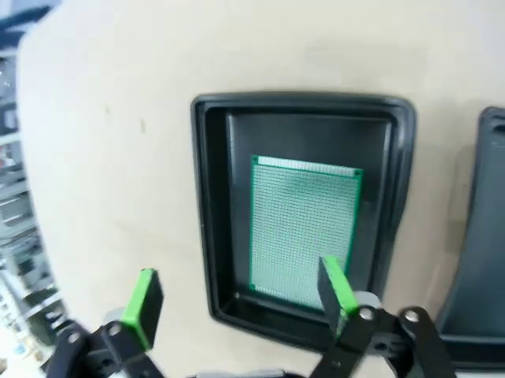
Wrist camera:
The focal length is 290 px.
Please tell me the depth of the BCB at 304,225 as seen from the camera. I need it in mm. It's about 205 millimetres away.
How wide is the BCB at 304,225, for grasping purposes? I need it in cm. I'd estimate 7.9 centimetres.
